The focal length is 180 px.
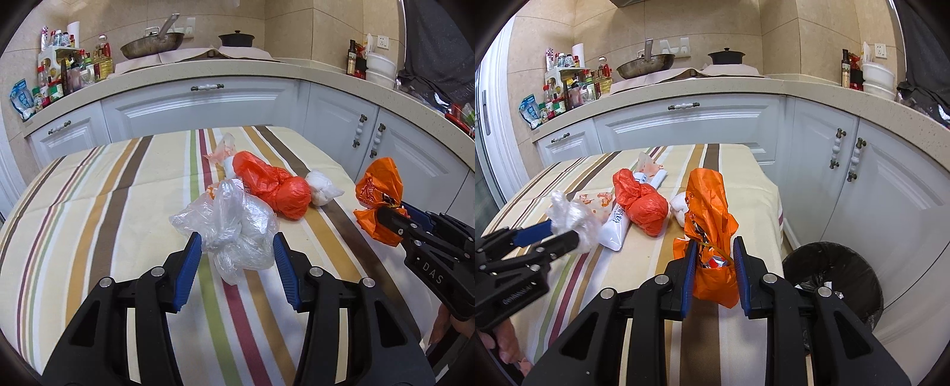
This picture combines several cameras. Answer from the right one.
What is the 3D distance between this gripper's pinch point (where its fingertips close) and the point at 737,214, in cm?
10.0

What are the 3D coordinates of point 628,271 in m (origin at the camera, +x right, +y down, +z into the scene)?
(-0.087, 0.073, 0.160)

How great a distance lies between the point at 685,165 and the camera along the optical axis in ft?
1.152

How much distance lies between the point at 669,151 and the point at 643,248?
0.291 meters

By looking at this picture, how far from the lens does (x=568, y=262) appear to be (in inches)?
6.42

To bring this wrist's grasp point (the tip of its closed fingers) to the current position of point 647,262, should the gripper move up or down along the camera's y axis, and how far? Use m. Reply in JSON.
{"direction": "down", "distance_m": 0.028}

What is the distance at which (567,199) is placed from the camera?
0.278 m

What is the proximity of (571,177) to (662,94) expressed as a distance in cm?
41.9

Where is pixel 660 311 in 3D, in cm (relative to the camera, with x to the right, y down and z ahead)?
(-2.2, 4.5, 6.0)

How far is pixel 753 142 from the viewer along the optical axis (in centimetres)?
74.2

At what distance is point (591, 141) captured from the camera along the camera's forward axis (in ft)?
2.034

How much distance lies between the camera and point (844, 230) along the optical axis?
422 mm

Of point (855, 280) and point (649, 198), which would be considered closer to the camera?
point (649, 198)

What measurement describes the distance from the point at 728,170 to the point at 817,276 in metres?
0.366

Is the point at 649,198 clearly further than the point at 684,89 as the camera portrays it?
No

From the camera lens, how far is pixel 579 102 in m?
0.588

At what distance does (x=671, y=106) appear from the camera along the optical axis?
59.3 cm

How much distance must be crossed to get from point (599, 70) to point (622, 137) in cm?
52.7

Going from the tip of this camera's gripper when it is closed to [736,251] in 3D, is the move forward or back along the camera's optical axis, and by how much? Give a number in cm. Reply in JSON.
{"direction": "back", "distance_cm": 2.7}

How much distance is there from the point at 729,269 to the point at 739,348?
0.232 ft

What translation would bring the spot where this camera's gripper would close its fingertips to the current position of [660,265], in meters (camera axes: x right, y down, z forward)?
(-0.056, 0.029, 0.039)

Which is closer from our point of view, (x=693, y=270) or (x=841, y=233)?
(x=693, y=270)

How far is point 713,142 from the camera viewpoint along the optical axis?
71.5 cm

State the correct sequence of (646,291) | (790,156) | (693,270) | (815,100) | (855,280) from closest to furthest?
(646,291)
(693,270)
(855,280)
(815,100)
(790,156)

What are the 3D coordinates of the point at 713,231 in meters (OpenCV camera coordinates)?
(-0.001, 0.018, 0.105)

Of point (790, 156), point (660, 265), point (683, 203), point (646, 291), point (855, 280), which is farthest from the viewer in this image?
point (790, 156)

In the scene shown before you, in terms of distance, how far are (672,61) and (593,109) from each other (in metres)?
0.480
